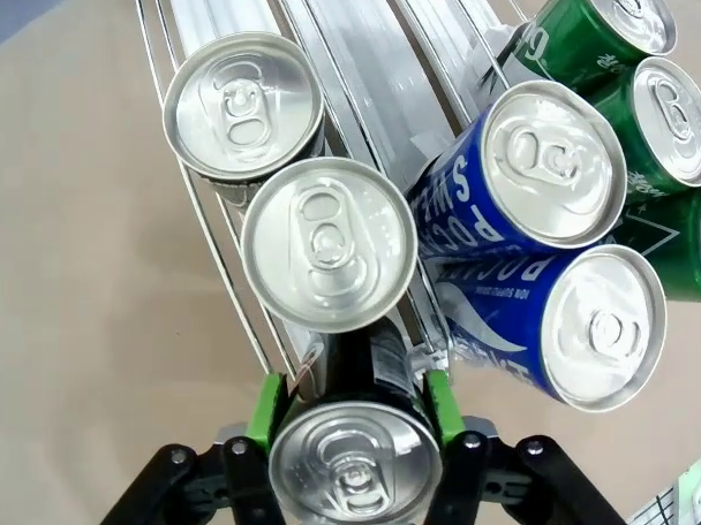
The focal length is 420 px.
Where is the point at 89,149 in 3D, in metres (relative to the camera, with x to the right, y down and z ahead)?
(-0.180, -0.078, 0.239)

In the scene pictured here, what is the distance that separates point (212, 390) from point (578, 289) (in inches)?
8.43

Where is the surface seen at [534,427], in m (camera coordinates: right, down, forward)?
(0.126, 0.114, 0.252)

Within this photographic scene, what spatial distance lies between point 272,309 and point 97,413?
8.18 inches

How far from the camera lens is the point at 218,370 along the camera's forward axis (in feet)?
0.791

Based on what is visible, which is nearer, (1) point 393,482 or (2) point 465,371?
(1) point 393,482

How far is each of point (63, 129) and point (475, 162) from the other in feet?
0.923

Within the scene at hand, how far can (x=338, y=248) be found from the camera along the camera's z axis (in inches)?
4.78

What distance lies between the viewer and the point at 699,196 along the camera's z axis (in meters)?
0.116

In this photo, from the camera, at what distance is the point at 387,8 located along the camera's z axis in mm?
249

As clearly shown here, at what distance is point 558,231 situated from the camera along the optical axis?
0.110 meters

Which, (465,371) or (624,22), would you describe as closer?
(624,22)

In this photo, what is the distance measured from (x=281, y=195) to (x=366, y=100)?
150 millimetres

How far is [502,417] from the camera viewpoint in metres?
0.250

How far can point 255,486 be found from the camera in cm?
8.4

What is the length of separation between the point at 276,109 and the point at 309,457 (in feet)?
0.342

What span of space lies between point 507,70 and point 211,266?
0.203m

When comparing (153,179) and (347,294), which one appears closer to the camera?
(347,294)

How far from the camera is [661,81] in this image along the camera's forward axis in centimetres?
11.4

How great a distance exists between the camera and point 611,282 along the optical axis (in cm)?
10.7

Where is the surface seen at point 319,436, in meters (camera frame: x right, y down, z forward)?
(-0.008, 0.047, 0.105)
